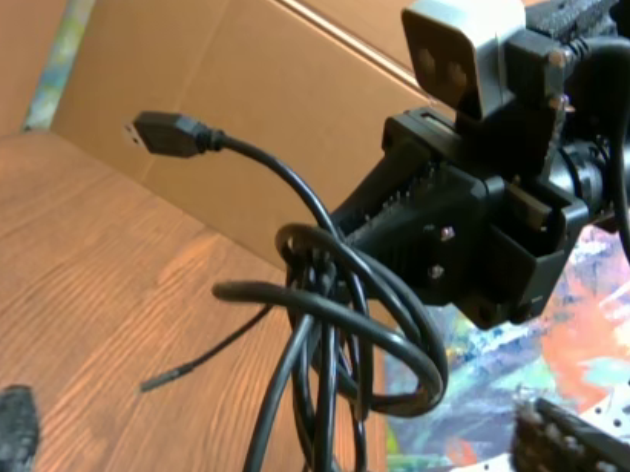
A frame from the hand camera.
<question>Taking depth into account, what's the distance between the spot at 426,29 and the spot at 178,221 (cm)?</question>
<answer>Best guess: 81.1 cm.</answer>
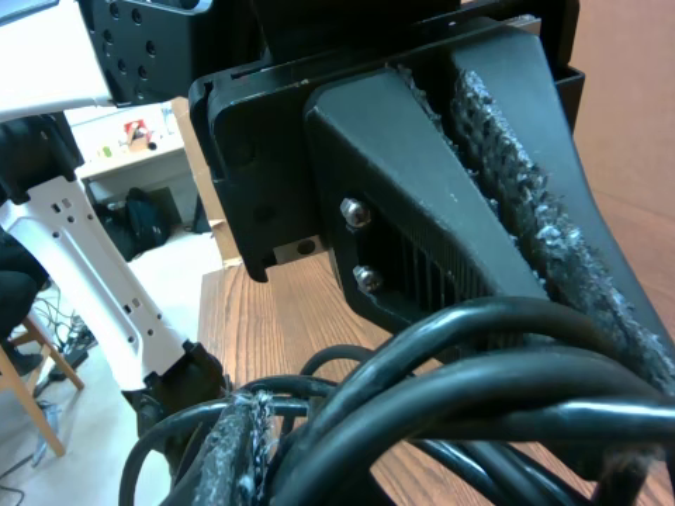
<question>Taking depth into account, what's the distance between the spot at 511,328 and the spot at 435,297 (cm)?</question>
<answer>Best guess: 3.3 cm.</answer>
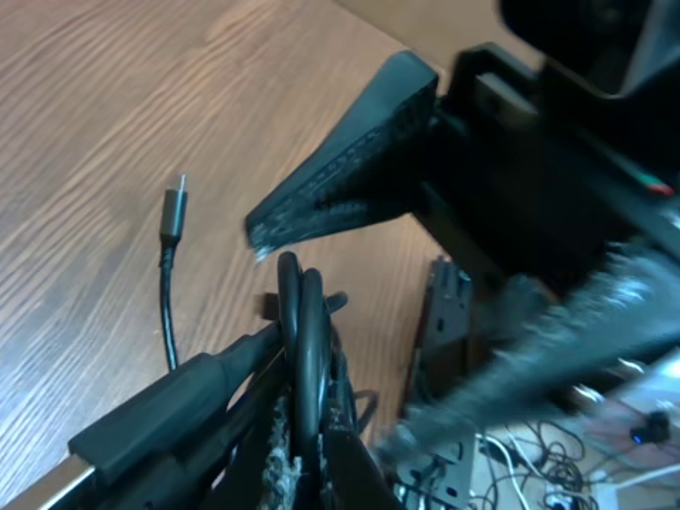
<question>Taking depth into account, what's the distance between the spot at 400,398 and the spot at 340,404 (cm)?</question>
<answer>Best guess: 36.7 cm.</answer>
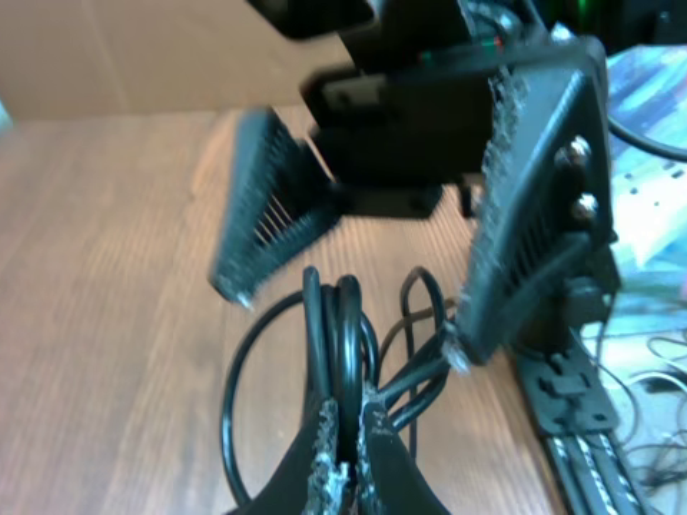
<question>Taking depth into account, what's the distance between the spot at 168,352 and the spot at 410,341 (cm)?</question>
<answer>Best guess: 24.9 cm.</answer>
